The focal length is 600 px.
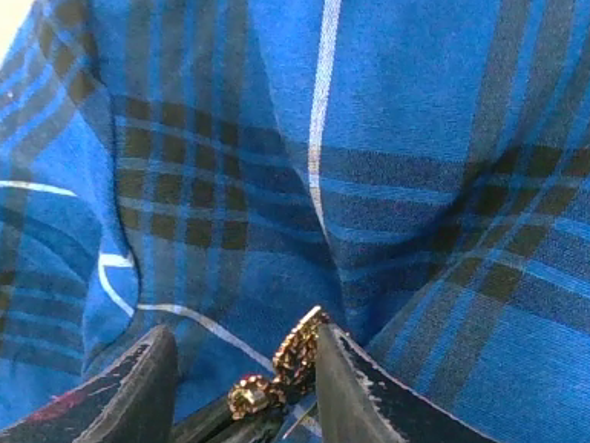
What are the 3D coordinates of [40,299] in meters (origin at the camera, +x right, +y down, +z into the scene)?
(-0.089, 0.027, 0.203)

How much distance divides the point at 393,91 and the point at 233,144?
4.3cm

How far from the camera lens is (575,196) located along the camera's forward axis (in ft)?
0.443

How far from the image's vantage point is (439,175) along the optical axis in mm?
144

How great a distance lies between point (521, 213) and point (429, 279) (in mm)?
27

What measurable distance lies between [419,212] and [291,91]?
0.042 meters

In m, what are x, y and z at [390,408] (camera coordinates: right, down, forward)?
(0.015, 0.029, 0.092)

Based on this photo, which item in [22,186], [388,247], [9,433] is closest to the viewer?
[9,433]

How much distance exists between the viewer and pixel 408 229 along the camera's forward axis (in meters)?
0.150

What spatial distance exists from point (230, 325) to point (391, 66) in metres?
0.085

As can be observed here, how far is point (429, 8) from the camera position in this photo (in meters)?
0.134

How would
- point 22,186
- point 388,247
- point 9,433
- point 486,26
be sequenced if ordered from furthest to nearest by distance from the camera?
point 22,186
point 388,247
point 486,26
point 9,433

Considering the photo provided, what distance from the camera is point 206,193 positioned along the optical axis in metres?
0.160

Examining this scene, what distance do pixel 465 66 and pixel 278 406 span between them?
0.093 m

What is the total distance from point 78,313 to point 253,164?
9.5 cm

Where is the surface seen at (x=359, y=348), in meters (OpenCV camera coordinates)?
(0.014, 0.027, 0.127)

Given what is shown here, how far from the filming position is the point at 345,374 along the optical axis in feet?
0.351

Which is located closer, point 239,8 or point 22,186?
point 239,8

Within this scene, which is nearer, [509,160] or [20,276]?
[509,160]

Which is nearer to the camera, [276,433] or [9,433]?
[9,433]

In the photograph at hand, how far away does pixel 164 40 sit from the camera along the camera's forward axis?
0.150 m

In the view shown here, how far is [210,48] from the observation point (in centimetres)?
14.9

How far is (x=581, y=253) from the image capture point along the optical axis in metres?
0.134
